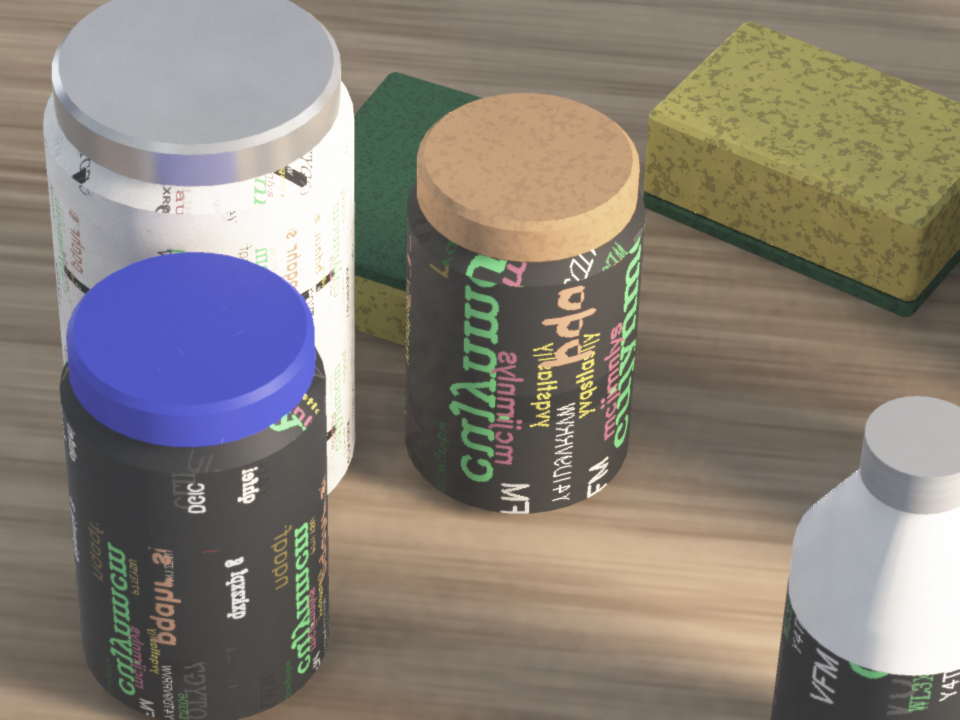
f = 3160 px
Do you think the sponge @ column 813, row 166 or the spot at column 120, row 666 is closer to the camera? Answer in a sentence.
=> The spot at column 120, row 666 sits closer.
How much distance lies between the jar @ column 522, row 302 and the sponge @ column 813, row 166, point to point? Round it. Tell me briefly.
=> Somewhere around 17 centimeters.
Quick one: depth of the jar @ column 522, row 302? Round it. Tell me briefly.
=> Maybe 90 centimeters.
How far is the spot at column 745, row 199 away from the spot at column 120, row 666? Round it. Tell me briefly.
=> ~29 centimeters
How far does the camera sit from the spot at column 193, row 522? Round it. Answer in a sentence.
=> I'd say 84 centimeters.
Give me the direct distance from the spot at column 802, row 194 to the spot at column 193, row 522. Round it. Tell me briefly.
=> 28 centimeters
Distance, the spot at column 359, row 203 to the spot at column 305, row 265? Round it. Tell me briefly.
=> Somewhere around 14 centimeters.
Pick the farther one: the spot at column 359, row 203 or the spot at column 305, row 265. Tell me briefly.
=> the spot at column 359, row 203
